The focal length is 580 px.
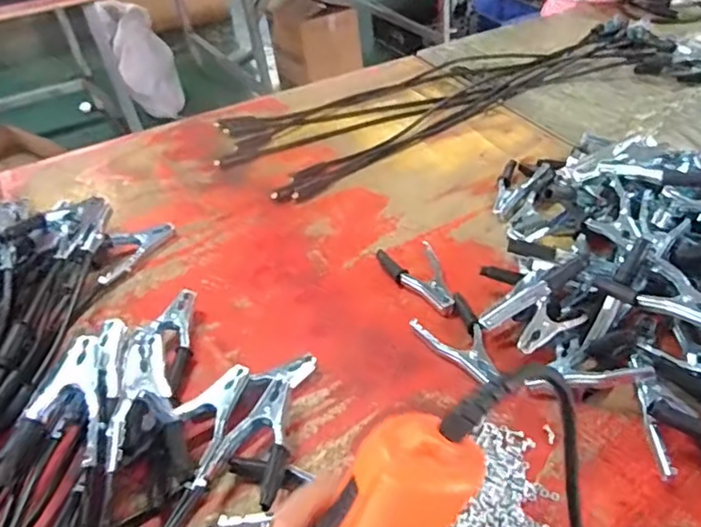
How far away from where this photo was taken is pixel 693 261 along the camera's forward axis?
647 millimetres

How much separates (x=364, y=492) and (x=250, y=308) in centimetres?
63.0

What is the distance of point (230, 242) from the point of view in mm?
938

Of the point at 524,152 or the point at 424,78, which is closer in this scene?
the point at 524,152

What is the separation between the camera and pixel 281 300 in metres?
0.829

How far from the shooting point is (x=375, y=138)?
45.49 inches

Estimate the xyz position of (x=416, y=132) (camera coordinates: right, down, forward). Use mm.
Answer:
(137, -261, 1161)

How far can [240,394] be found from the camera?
0.657 meters

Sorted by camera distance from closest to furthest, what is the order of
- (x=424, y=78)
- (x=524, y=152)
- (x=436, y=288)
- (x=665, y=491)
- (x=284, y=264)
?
(x=665, y=491)
(x=436, y=288)
(x=284, y=264)
(x=524, y=152)
(x=424, y=78)

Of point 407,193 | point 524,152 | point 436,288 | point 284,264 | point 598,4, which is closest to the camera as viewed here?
point 436,288

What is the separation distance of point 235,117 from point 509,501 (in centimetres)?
98.1

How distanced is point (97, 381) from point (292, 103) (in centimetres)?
82.1

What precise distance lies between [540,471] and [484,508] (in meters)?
0.083

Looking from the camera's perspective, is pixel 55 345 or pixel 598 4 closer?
pixel 55 345

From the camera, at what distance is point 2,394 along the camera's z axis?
707mm

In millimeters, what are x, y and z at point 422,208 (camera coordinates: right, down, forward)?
(122, -91, 953)

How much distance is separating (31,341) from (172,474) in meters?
0.296

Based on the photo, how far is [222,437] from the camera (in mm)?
621

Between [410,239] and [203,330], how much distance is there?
1.070 ft

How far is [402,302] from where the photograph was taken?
790mm

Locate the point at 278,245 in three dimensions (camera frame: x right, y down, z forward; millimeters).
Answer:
(-107, -26, 919)

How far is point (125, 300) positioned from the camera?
0.858 m

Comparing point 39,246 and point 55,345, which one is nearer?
point 55,345
